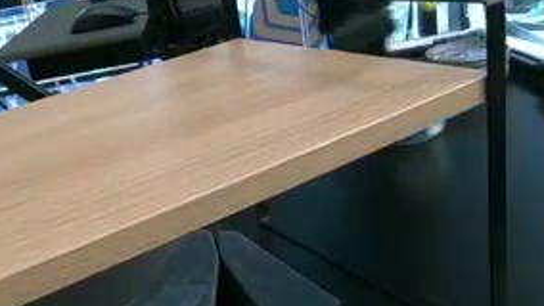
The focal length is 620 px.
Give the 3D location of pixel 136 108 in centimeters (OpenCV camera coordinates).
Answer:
(-6.8, -2.3, 30.6)

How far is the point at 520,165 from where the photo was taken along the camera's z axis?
1.732 feet

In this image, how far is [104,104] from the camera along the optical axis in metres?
0.321

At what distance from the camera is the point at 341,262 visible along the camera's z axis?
0.425 m

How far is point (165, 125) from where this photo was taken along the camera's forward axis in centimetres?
27.6

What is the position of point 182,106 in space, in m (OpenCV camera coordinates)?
(-0.044, -0.023, 0.300)

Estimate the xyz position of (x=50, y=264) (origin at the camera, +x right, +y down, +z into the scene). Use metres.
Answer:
(-0.067, 0.034, 0.181)

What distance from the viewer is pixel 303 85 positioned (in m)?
0.305

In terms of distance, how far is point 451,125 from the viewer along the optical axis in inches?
24.34

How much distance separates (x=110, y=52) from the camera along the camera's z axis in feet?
3.511

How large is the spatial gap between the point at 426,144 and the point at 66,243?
0.448 metres

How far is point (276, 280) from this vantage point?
83 millimetres

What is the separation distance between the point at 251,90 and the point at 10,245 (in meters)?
0.153

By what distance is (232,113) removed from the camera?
0.918 ft

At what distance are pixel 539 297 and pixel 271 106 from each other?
0.200 metres

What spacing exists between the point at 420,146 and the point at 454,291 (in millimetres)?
217

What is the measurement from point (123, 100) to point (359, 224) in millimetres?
218
